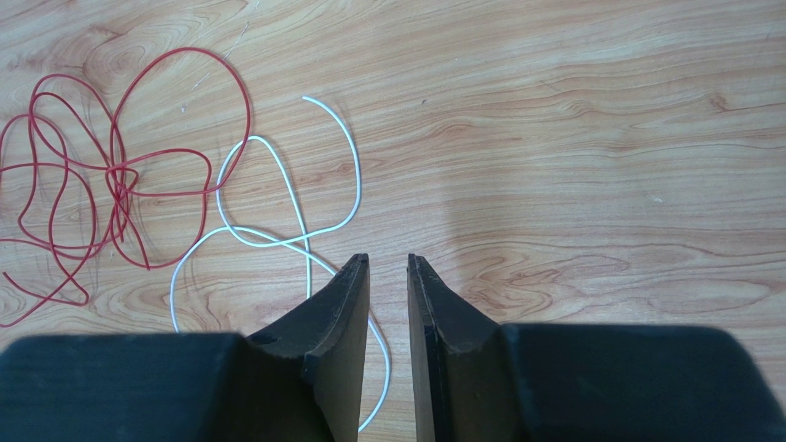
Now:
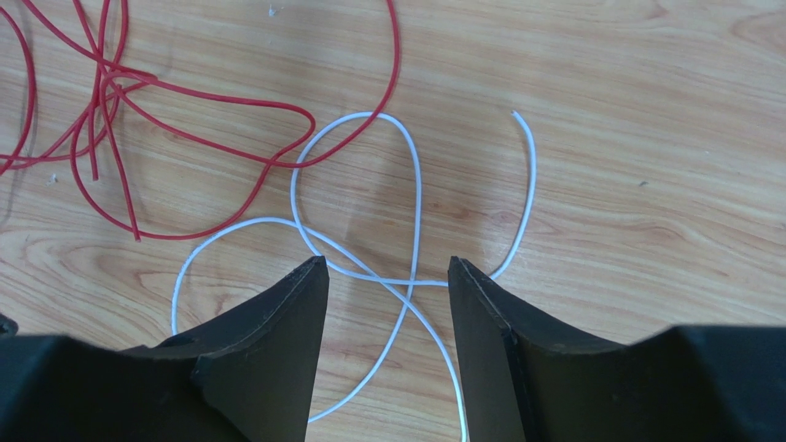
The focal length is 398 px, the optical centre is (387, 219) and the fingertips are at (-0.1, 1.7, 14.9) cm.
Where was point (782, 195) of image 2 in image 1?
[526, 61]
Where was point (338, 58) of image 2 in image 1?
[221, 117]
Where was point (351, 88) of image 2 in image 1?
[233, 130]
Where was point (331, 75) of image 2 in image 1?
[221, 128]
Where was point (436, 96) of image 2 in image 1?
[277, 111]
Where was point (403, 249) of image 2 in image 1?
[293, 217]
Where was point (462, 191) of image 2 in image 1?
[313, 163]
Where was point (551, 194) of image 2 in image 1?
[367, 138]
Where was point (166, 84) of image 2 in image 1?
[146, 174]
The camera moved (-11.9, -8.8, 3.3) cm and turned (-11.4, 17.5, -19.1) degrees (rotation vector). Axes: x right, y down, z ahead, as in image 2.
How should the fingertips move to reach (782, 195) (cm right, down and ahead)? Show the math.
In image 1: (526, 61)
Lens distortion: small
With the camera's turn undone = (526, 61) rotated by (11.4, -17.5, 19.1) degrees = (464, 16)
Parallax in x = 464 - 782 = -318 px
Pixels from centre = 464 - 387 = 77 px
Depth = (focal length × move right - pixels from centre × move ahead) / parallax = (398 × (-11.9) - 77 × 3.3) / (-318) = (-4736.2 - 254.1) / (-318) = -4990.3 / (-318) = 15.7 cm
Right of the camera = (x - centre x) × depth / focal length = (782 - 387) × 15.7 / 398 = 15.6 cm
Down from the camera = (y - centre y) × depth / focal length = (195 - 219) × 15.7 / 398 = -0.9 cm
From the fingertips = (right, down, depth) - fingertips = (15.6, -0.9, 15.7) - (-0.1, 1.7, 14.9) = (15.7, -2.6, 0.8) cm
Between the fingers? no
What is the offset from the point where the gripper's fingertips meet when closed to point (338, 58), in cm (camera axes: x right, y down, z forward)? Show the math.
In image 1: (221, 117)
Lens distortion: small
With the camera's turn undone = (221, 117) rotated by (11.4, -17.5, 19.1) degrees = (102, -94)
Parallax in x = 102 - 338 = -236 px
Pixels from centre = 102 - 387 = -285 px
Depth = (focal length × move right - pixels from centre × move ahead) / parallax = (398 × (-11.9) - (-285) × 3.3) / (-236) = (-4736.2 - (-940.5)) / (-236) = -3795.7 / (-236) = 16.1 cm
Right of the camera = (x - centre x) × depth / focal length = (338 - 387) × 16.1 / 398 = -2.0 cm
Down from the camera = (y - centre y) × depth / focal length = (58 - 219) × 16.1 / 398 = -6.5 cm
From the fingertips = (right, down, depth) - fingertips = (-2.0, -6.5, 16.1) - (-0.1, 1.7, 14.9) = (-1.9, -8.2, 1.2) cm
Between the fingers? no
